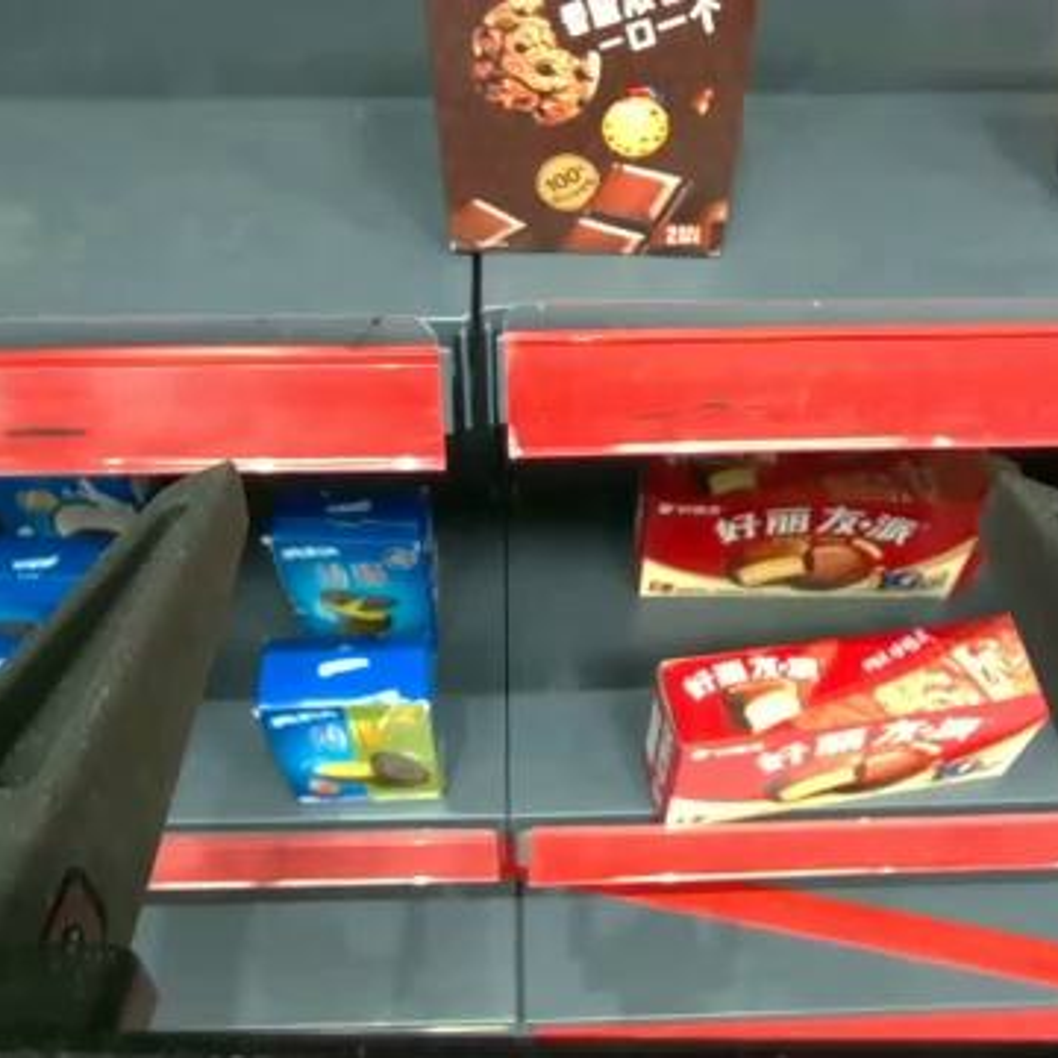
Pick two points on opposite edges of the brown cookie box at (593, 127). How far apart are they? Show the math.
True span ≈ 9.1 cm
Opposite edges: (439, 127), (742, 127)
Span in pixels = 742 - 439 = 303 px
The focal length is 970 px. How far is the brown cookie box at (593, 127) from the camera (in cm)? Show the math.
Distance = focal length · true span / span in pixels = 970 · 9.1 / 303 = 29.1 cm
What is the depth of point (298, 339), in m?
0.31
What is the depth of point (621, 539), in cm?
72.9
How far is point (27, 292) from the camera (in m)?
0.31
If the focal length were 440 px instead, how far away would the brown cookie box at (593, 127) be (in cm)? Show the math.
Distance = focal length · true span / span in pixels = 440 · 9.1 / 303 = 13.2 cm
